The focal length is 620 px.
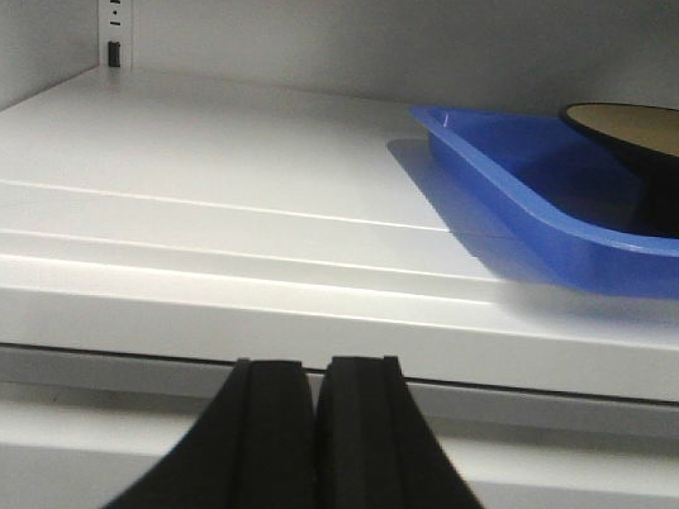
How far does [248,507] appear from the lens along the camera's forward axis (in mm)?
76

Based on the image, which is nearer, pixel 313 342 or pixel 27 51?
pixel 313 342

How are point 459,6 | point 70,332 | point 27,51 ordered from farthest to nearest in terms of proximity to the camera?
point 459,6
point 27,51
point 70,332

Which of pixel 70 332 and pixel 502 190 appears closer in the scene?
pixel 70 332

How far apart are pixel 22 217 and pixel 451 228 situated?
198 millimetres

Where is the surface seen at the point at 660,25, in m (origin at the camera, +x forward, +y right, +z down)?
(0.624, 0.315, -0.225)

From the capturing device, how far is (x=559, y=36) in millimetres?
625

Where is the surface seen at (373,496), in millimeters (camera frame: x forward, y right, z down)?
(76, 4, 29)

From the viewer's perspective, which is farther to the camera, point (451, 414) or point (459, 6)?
point (459, 6)

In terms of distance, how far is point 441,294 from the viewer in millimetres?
256

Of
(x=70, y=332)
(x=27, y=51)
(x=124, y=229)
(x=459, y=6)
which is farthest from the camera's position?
(x=459, y=6)

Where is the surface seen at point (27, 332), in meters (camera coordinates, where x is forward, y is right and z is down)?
(0.219, -0.110, 0.028)

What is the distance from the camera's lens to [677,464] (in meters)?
0.271

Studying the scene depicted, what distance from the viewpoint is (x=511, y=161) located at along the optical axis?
456 millimetres

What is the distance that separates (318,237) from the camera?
0.285m

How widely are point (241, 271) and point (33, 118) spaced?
9.45 inches

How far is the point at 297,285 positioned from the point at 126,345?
0.219 ft

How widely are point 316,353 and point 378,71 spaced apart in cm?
46.2

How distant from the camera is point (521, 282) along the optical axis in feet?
0.852

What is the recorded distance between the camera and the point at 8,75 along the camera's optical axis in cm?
41.1

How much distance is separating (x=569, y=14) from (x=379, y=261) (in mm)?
471

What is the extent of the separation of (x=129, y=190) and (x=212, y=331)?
117 millimetres

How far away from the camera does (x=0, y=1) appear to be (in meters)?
0.385
